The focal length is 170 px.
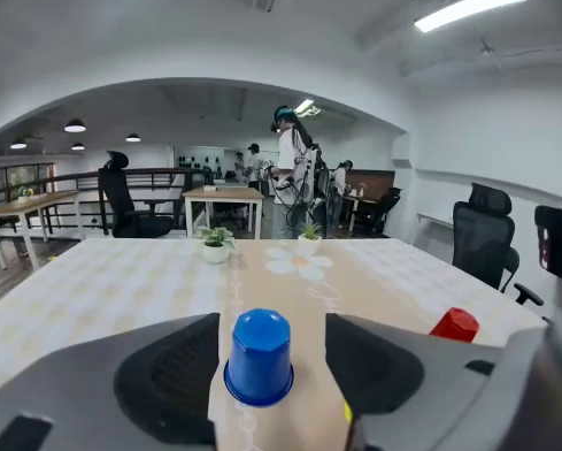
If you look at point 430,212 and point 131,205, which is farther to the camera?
point 430,212

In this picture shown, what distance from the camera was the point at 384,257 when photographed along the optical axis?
0.506 m

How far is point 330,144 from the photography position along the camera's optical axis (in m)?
5.009

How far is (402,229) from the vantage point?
2903 mm

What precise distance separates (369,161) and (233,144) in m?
3.790

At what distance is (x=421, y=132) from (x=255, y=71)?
289.8 centimetres

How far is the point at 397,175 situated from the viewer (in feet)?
9.895

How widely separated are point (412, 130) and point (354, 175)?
1835 mm

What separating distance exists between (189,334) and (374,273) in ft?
1.442

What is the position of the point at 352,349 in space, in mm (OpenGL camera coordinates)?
(34, -58, -68)

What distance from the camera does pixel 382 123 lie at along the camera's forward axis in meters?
2.539

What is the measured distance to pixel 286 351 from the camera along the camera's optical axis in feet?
0.405

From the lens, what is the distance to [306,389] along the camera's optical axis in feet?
0.453

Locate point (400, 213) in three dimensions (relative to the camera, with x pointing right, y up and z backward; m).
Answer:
(2.264, 0.242, -2.943)

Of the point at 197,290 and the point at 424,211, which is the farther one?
the point at 424,211

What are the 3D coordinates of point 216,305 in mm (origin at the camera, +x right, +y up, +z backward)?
(-101, -126, -247)

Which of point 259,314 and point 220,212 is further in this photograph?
point 220,212

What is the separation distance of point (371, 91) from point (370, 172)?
1898mm

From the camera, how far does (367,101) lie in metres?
2.222

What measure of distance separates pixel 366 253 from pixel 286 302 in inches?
14.10

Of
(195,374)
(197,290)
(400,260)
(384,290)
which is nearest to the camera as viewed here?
(195,374)

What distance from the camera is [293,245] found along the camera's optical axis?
526mm

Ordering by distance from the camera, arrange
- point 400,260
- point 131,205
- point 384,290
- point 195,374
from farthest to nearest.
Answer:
1. point 131,205
2. point 400,260
3. point 384,290
4. point 195,374
